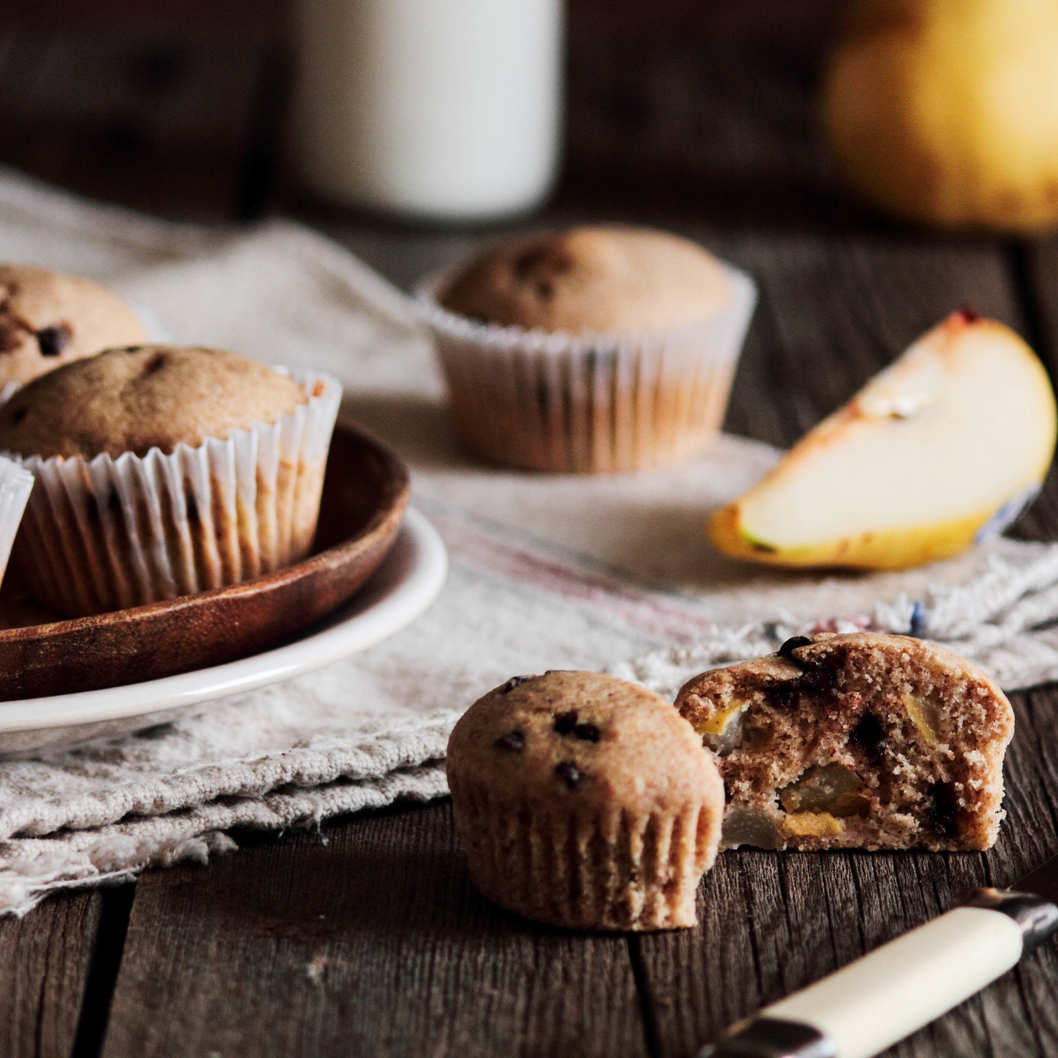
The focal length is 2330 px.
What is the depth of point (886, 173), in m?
0.634
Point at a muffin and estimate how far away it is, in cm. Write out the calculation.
Location: (589, 347)
Edges: (442, 360), (744, 334)
Size in pixels = √((744 - 442)² + (360 - 334)²) = 303 px
Real size ≈ 6.6 cm
Distance = focal length × real size / size in pixels = 2330 × 6.6 / 303 = 50.8 cm
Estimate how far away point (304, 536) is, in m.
0.428
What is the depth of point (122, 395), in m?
0.409
